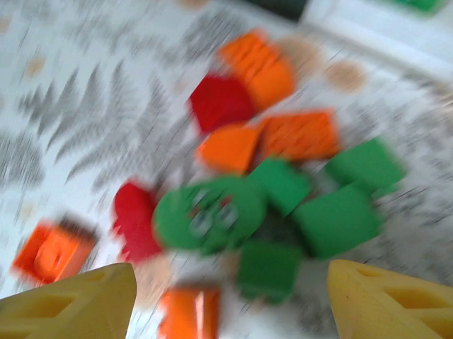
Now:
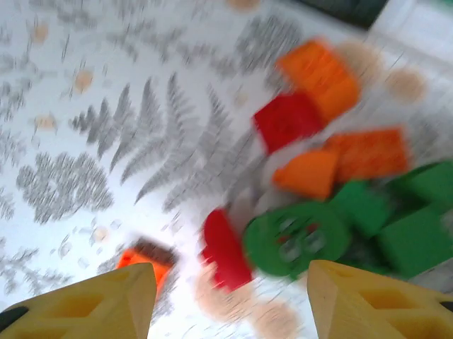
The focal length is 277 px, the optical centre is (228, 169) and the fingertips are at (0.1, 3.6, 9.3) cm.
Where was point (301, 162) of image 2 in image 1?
[221, 136]
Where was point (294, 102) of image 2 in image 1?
[226, 83]
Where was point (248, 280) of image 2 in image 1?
[154, 252]
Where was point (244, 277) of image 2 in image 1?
[150, 250]
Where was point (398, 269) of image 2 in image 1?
[313, 247]
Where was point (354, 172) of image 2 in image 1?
[280, 152]
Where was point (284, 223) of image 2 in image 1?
[197, 196]
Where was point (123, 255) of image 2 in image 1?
[46, 232]
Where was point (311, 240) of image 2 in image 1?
[223, 214]
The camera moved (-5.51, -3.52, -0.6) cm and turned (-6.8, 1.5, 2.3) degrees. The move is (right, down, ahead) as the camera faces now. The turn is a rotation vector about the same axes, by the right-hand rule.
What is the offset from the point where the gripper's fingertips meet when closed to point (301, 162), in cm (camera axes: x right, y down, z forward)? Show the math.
Same point in image 1: (221, 136)
Lens distortion: small
Corrected for the turn = (221, 136) rotated by (6.8, -1.5, -2.3) degrees = (211, 102)
Shift in x = 211 - 301 = -90 px
Pixels from centre = 211 - 228 = -17 px
Depth = (focal length * move right - pixels from centre * move ahead) / shift = (277 * (-5.51) - (-17) * (-0.6)) / (-90) = (-1526.27 - 10.2) / (-90) = -1536.47 / (-90) = 17.1 cm
Right of the camera = (x - centre x) * depth / focal length = (301 - 228) * 17.1 / 277 = 4.5 cm
Down from the camera = (y - centre y) * depth / focal length = (162 - 169) * 17.1 / 277 = -0.4 cm
From the fingertips = (right, down, depth) - fingertips = (4.5, -0.4, 17.1) - (0.1, 3.6, 9.3) = (4.4, -4.0, 7.8) cm
Between the fingers? no
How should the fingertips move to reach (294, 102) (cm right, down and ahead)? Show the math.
Same point in image 1: (226, 83)
Lens distortion: small
Corrected for the turn = (226, 83) rotated by (6.8, -1.5, -2.3) degrees = (214, 46)
Shift in x = 214 - 294 = -80 px
Pixels from centre = 214 - 228 = -14 px
Depth = (focal length * move right - pixels from centre * move ahead) / shift = (277 * (-5.51) - (-14) * (-0.6)) / (-80) = (-1526.27 - 8.4) / (-80) = -1534.67 / (-80) = 19.2 cm
Right of the camera = (x - centre x) * depth / focal length = (294 - 228) * 19.2 / 277 = 4.6 cm
Down from the camera = (y - centre y) * depth / focal length = (102 - 169) * 19.2 / 277 = -4.6 cm
From the fingertips = (right, down, depth) - fingertips = (4.6, -4.6, 19.2) - (0.1, 3.6, 9.3) = (4.5, -8.2, 9.9) cm
Between the fingers? no
